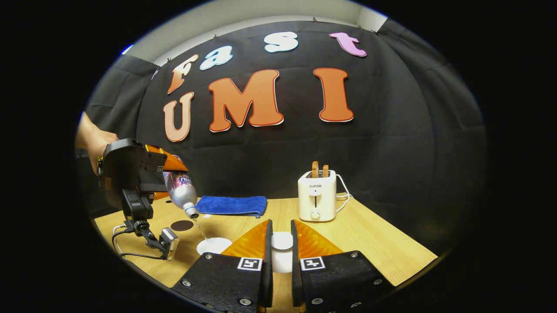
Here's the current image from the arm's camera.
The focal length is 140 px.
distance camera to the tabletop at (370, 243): 222 mm.
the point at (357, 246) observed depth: 228 mm.
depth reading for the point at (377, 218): 322 mm.
